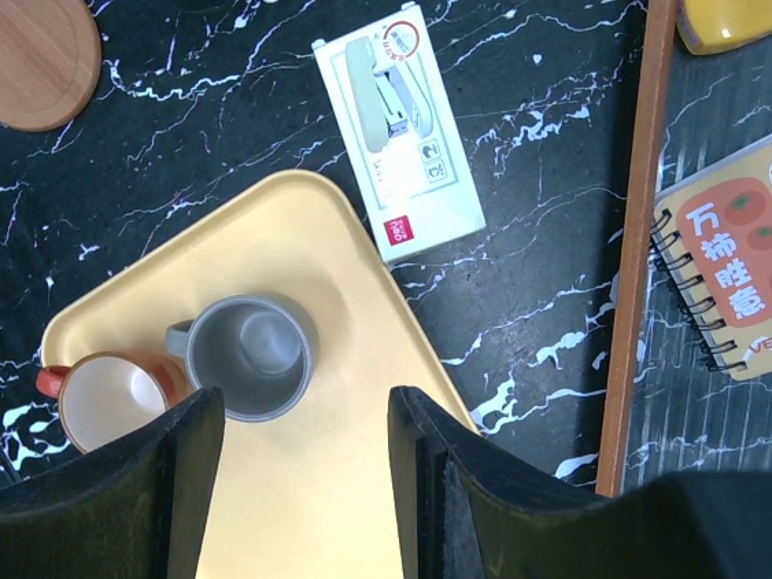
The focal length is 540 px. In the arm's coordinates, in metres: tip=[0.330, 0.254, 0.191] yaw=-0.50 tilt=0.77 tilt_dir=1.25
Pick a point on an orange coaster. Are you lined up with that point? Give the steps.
Orange coaster: at (29, 54)
Where the gripper would land if lowered vertically: (362, 326)
Gap right in the image ≈ -0.196 m
Gap up in the image ≈ 0.157 m
Image right, in the arm's axes = (cos(yaw), sin(yaw)) = (cos(-0.50), sin(-0.50)) = (0.878, -0.479)
Image up, in the arm's axes = (-sin(yaw), cos(yaw)) = (0.479, 0.878)
Move = gap right · image right + gap up · image up = -0.196 · (0.878, -0.479) + 0.157 · (0.479, 0.878) = (-0.097, 0.232) m
Goal = tip + move = (0.330, 0.254) + (-0.097, 0.232) = (0.233, 0.486) m
Distance to move = √((-0.097)² + 0.232²) = 0.251 m
Lined up (within 0.02 m)? 0.251 ≥ 0.02, so no
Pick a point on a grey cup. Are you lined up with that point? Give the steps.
Grey cup: at (248, 346)
Where the gripper would land if lowered vertically: (362, 326)
Gap right in the image ≈ -0.066 m
Gap up in the image ≈ -0.012 m
Image right, in the arm's axes = (cos(yaw), sin(yaw)) = (cos(-0.50), sin(-0.50)) = (0.878, -0.479)
Image up, in the arm's axes = (-sin(yaw), cos(yaw)) = (0.479, 0.878)
Move = gap right · image right + gap up · image up = -0.066 · (0.878, -0.479) + (-0.012) · (0.479, 0.878) = (-0.064, 0.021) m
Goal = tip + move = (0.330, 0.254) + (-0.064, 0.021) = (0.266, 0.275) m
Distance to move = √((-0.064)² + 0.021²) = 0.067 m
Lined up (within 0.02 m)? 0.067 ≥ 0.02, so no
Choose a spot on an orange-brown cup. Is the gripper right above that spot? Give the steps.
Orange-brown cup: at (109, 394)
Where the gripper would land if lowered vertically: (362, 326)
Gap right in the image ≈ -0.139 m
Gap up in the image ≈ -0.037 m
Image right, in the arm's axes = (cos(yaw), sin(yaw)) = (cos(-0.50), sin(-0.50)) = (0.878, -0.479)
Image up, in the arm's axes = (-sin(yaw), cos(yaw)) = (0.479, 0.878)
Move = gap right · image right + gap up · image up = -0.139 · (0.878, -0.479) + (-0.037) · (0.479, 0.878) = (-0.140, 0.034) m
Goal = tip + move = (0.330, 0.254) + (-0.140, 0.034) = (0.190, 0.288) m
Distance to move = √((-0.140)² + 0.034²) = 0.144 m
Lined up (within 0.02 m)? 0.144 ≥ 0.02, so no
